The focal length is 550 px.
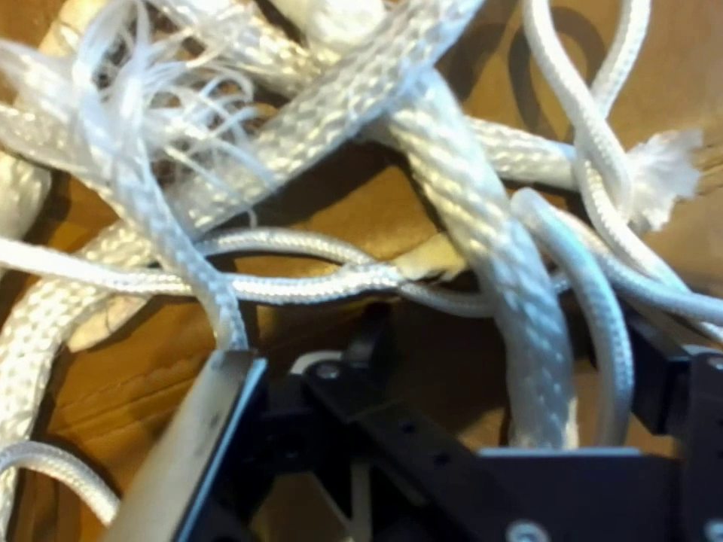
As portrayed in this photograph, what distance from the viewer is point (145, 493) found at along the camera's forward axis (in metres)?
0.085

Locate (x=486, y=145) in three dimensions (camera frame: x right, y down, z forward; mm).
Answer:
(33, -33, 144)

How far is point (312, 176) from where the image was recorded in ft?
0.510

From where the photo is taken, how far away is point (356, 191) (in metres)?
0.156

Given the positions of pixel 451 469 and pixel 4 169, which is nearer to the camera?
pixel 451 469

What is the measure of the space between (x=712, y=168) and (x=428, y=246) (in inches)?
3.39

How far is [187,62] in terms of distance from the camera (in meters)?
0.142

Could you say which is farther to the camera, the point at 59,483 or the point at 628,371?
the point at 59,483

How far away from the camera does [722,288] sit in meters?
0.156

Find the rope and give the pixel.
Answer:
(462,174)

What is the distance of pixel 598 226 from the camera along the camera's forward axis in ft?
0.475

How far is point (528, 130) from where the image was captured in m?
0.155

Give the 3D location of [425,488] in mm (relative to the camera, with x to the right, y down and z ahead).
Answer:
(9, 31, 78)

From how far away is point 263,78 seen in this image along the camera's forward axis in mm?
144

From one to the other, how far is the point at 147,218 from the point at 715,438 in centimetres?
12.6

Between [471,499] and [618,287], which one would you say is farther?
[618,287]

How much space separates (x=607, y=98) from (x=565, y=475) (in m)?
0.102

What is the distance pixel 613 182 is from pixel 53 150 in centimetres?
14.2
